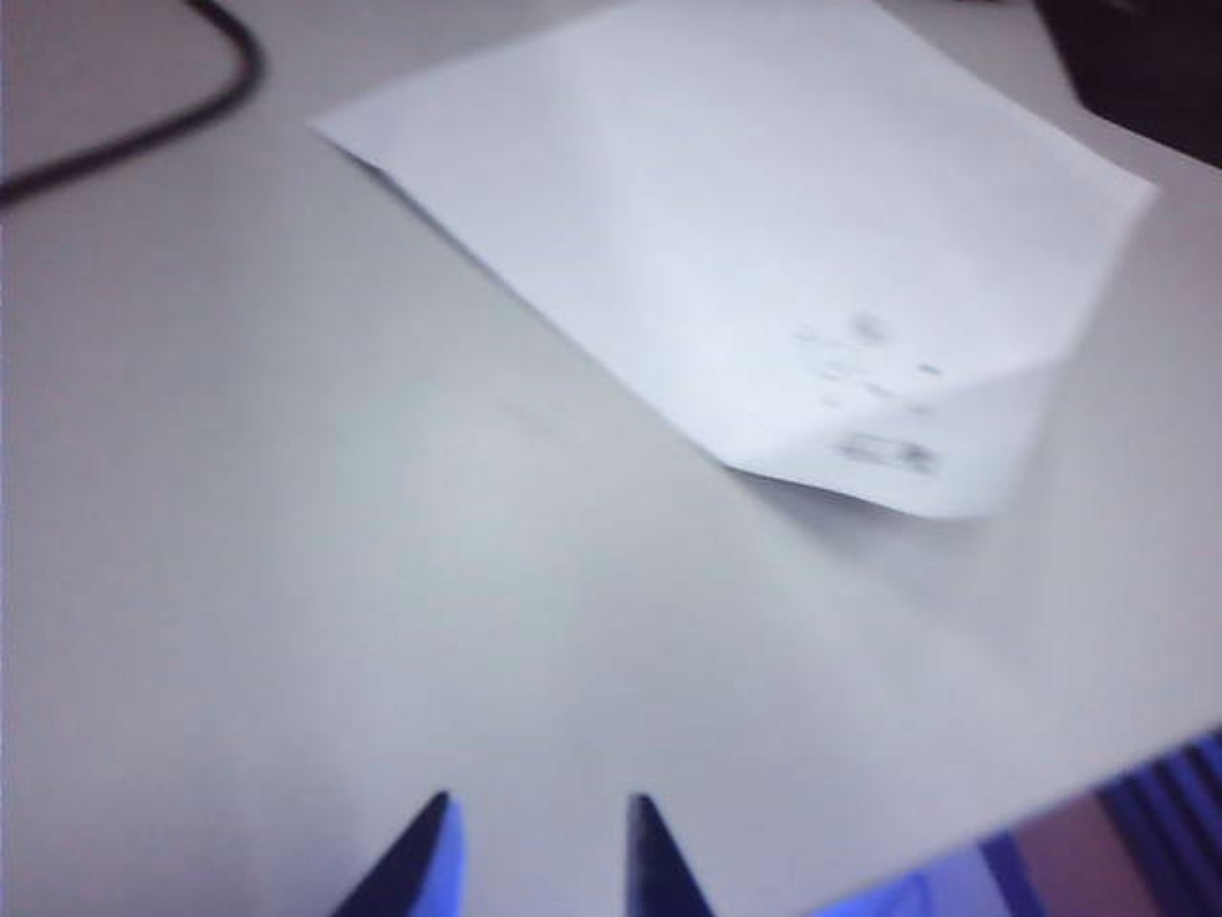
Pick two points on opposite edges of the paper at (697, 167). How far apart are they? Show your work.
True size ≈ 21.1 cm
Edges: (508, 43), (1045, 395)
Size in pixels = √((1045 − 508)² + (395 − 43)²) = 642 px
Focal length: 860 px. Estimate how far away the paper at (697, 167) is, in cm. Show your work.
Distance from the camera = focal length × true size / size in pixels = 860 × 21.1 / 642 = 28.3 cm
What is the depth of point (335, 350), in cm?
19.7
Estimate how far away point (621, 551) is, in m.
0.193
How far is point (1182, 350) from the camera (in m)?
0.332
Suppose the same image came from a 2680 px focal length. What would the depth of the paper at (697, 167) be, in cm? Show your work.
Distance from the camera = focal length × true size / size in pixels = 2680 × 21.1 / 642 = 88.1 cm
